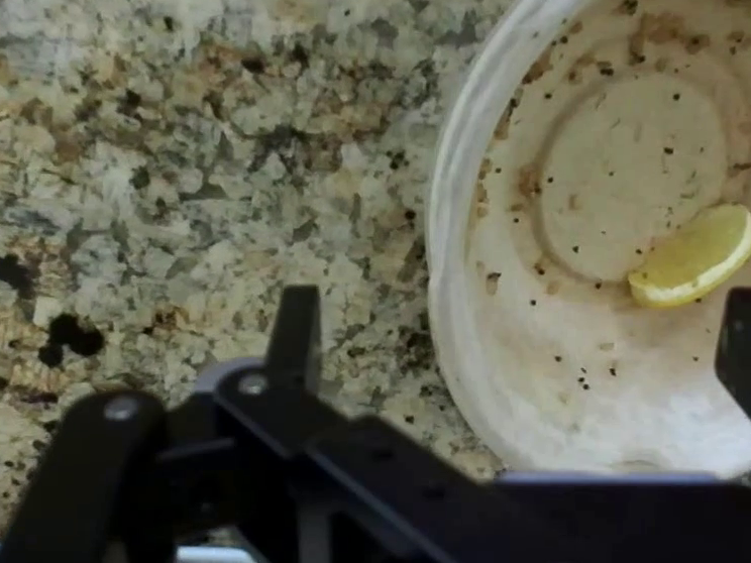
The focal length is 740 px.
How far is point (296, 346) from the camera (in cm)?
13.1
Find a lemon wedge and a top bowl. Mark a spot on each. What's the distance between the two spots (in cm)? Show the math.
Lemon wedge: pixel (694, 257), depth ≈ 28.9 cm
Top bowl: pixel (633, 161), depth ≈ 28.0 cm
Gap across the image ≈ 4.5 cm
Depth gap = 28.9 − 28.0 = 0.9 cm
Distance = √(gap across the image² + depth gap²) = √(4.5² + 0.9²) = 4.6 cm
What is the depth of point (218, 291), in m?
0.308
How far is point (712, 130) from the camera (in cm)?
28.4
